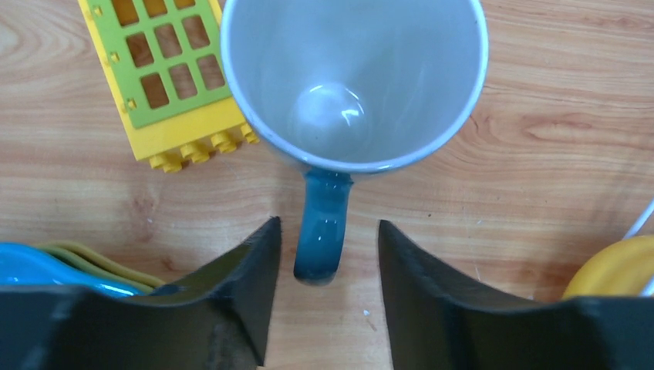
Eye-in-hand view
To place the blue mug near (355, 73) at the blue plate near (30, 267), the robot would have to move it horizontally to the left in the image.
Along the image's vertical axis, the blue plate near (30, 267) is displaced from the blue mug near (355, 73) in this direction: down.
